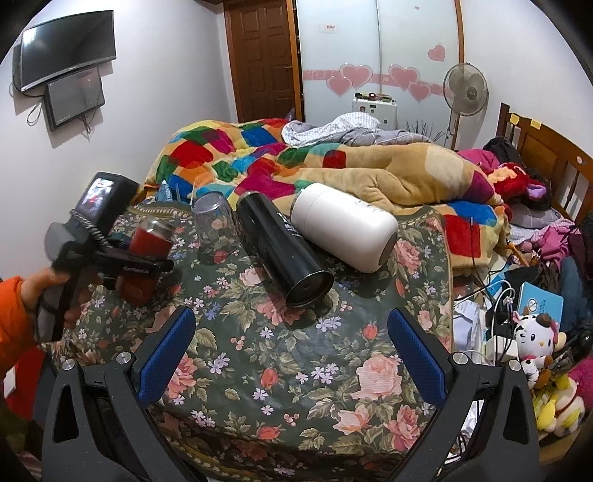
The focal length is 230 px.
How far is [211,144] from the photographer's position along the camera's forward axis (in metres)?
0.826

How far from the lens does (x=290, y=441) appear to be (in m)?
0.164

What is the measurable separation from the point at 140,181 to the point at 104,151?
0.422m

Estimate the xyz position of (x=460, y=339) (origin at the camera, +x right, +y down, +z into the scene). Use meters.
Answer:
(0.358, 0.195, 0.349)

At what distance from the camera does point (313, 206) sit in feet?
0.975

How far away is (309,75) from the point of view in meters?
1.641

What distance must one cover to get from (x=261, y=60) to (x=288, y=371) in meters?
2.963

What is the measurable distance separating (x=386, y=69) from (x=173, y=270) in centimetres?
216.1

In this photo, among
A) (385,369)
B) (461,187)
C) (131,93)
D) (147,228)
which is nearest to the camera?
(385,369)

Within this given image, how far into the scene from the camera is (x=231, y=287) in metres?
0.309

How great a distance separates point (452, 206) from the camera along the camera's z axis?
50.0cm

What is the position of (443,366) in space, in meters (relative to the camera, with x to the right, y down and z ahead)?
(0.058, 0.046, 0.063)

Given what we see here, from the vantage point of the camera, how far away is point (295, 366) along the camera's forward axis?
0.734ft

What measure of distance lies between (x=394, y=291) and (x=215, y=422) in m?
0.269

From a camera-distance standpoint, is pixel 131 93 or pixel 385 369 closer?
pixel 385 369

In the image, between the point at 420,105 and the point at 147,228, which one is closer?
the point at 147,228

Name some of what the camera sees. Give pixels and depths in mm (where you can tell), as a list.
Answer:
- patchwork blanket (259, 156)
- clear glass (215, 222)
- floral tablecloth (296, 370): 220 mm
- black flask (281, 248): 268 mm
- white flask (344, 230): 269 mm
- red cup (148, 244): 265 mm

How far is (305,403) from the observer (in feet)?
0.633
